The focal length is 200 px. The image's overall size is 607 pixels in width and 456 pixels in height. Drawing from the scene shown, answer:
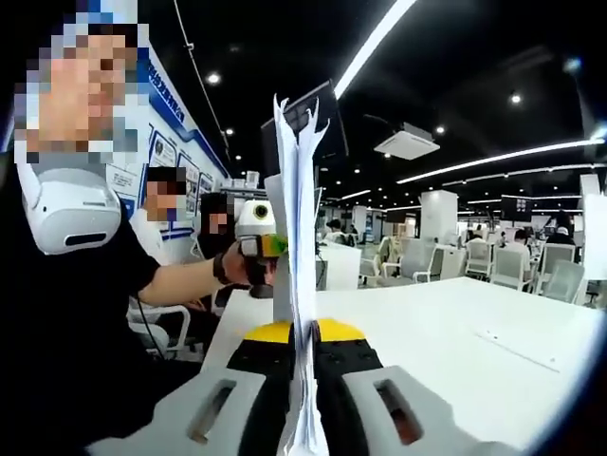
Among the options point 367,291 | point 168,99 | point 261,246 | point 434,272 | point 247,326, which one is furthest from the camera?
point 434,272

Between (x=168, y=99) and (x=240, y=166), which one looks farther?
(x=240, y=166)

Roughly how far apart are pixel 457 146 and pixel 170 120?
4.82 meters

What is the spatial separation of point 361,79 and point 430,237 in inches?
218.05

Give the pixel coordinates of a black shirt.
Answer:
(66, 304)

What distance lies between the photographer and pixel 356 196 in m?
5.31

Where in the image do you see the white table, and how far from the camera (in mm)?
[455,323], 370 mm

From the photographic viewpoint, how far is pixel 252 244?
0.27 metres

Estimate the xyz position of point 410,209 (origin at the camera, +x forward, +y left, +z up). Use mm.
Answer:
(5248, -3115, 621)

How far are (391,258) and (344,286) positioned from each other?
81.7cm

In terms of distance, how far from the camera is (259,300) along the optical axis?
1.822 ft

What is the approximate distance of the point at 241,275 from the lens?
1.133ft

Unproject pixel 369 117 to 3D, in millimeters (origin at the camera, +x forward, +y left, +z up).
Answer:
(2793, -1083, 1872)

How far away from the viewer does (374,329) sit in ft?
1.32

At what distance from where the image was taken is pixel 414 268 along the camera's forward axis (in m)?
2.21

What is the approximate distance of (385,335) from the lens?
368 millimetres

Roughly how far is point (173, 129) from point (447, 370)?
2.96 m

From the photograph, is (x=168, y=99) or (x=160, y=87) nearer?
(x=160, y=87)

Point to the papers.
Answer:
[297,237]

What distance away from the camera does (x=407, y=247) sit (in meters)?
2.56
